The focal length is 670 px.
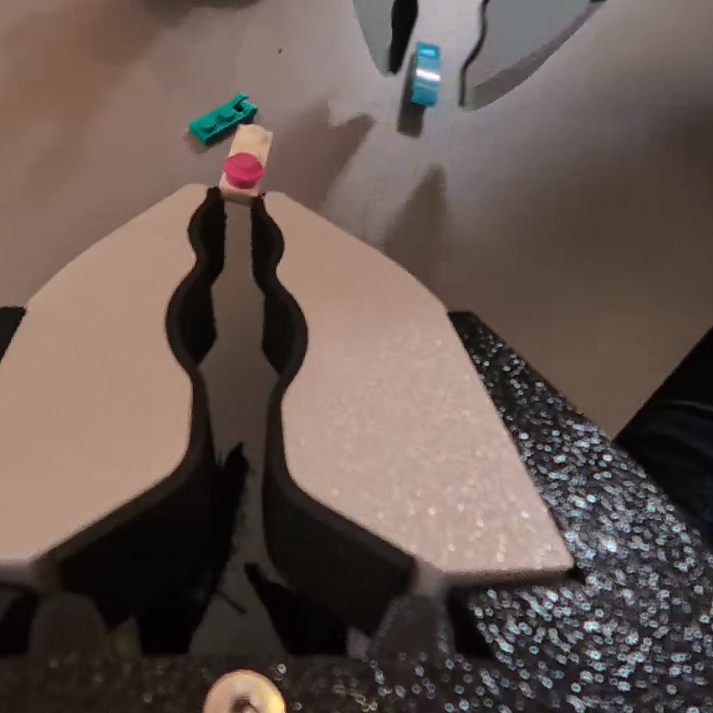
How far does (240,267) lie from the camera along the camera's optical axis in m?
0.187

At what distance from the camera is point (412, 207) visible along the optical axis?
8.34 inches

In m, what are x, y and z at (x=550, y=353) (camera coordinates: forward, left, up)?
(0.204, -0.052, 0.004)

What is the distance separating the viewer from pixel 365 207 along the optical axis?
0.207 m

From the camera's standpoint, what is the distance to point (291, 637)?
157 mm

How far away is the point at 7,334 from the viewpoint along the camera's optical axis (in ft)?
0.274

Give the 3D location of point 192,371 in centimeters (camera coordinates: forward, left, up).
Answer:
(9.1, 2.3, -0.1)

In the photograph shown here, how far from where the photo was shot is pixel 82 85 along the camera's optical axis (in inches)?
7.66

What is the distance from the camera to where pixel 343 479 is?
0.248ft

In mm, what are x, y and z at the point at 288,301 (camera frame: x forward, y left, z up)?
(97, 10, 9)

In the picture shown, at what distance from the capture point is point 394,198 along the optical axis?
21.1 centimetres

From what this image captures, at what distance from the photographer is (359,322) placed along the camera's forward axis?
9.5 centimetres
